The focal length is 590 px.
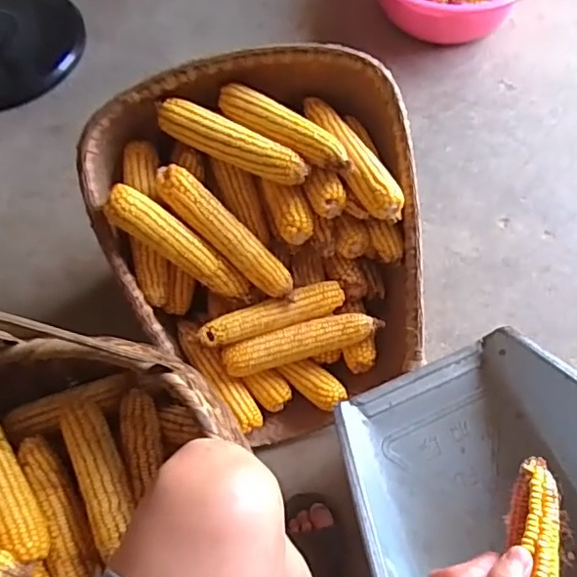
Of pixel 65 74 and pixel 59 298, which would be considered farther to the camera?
pixel 65 74

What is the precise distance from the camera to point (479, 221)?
1051 millimetres

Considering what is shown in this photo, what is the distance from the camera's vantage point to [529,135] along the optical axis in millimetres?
1138

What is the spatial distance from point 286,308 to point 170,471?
45.5 centimetres

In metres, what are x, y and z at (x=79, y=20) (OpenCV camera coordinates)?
(-0.423, -0.542, 1.337)

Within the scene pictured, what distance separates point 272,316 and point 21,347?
0.317 m

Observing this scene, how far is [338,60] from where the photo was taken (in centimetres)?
83.8

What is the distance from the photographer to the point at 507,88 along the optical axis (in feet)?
3.942

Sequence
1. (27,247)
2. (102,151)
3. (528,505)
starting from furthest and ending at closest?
(27,247)
(102,151)
(528,505)

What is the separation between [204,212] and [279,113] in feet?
0.552

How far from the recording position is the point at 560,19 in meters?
1.284

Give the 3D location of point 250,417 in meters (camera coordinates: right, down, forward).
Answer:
(-0.054, 0.188, 0.840)

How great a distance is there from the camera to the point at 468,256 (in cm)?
101.6

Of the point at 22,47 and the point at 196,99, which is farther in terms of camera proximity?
the point at 22,47

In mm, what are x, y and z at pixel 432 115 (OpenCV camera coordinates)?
(289, -336, 1182)

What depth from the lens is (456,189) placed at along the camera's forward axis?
1.087 metres

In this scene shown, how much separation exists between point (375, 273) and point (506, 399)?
0.279 meters

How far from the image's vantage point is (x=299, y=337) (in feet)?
2.731

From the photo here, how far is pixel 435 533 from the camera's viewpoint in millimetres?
745

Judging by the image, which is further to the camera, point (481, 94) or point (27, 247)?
point (481, 94)

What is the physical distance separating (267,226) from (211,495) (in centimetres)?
54.6

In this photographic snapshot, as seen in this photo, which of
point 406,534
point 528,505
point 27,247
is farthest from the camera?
point 27,247

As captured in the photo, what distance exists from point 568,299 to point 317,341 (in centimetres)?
45.3
